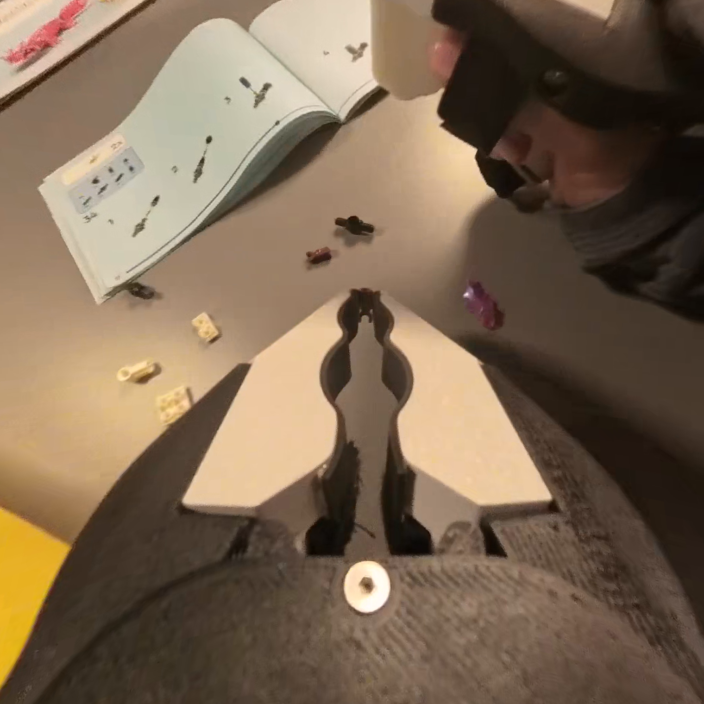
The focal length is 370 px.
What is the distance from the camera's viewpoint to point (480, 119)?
4.19 inches

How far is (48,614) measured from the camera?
0.056m

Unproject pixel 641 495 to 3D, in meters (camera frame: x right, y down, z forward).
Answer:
(0.122, 0.059, 0.152)

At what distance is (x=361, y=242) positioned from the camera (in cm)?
21.2

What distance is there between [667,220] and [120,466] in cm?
26.9

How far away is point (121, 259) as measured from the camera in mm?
245

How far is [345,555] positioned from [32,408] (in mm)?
201

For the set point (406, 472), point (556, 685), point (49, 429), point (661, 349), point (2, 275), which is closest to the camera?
point (556, 685)

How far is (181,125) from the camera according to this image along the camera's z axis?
253 millimetres

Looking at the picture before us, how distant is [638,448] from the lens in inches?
6.16

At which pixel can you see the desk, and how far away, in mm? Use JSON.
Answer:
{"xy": [263, 273], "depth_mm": 222}

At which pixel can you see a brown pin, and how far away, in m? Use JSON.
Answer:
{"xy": [319, 255], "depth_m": 0.210}

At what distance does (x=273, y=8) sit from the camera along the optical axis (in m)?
0.272

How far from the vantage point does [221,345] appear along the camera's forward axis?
0.215 meters

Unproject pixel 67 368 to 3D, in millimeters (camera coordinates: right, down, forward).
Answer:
(-168, 8, 234)

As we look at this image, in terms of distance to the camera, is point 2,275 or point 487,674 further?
point 2,275

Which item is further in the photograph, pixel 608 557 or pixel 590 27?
pixel 590 27

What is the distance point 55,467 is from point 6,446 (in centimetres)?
3.7

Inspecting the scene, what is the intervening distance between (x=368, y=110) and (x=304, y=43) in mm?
79
